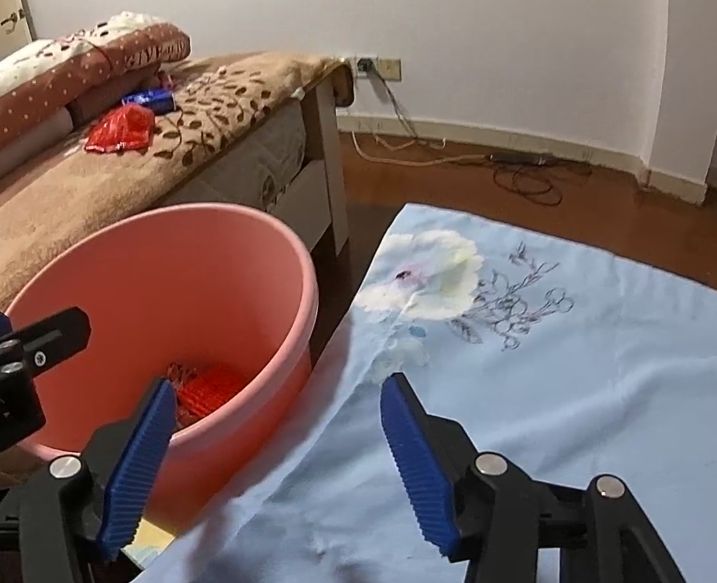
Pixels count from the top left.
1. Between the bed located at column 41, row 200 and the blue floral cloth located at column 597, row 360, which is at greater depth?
the bed
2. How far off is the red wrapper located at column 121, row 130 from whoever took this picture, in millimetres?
464 millimeters
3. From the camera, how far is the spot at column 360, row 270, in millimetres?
1096 millimeters
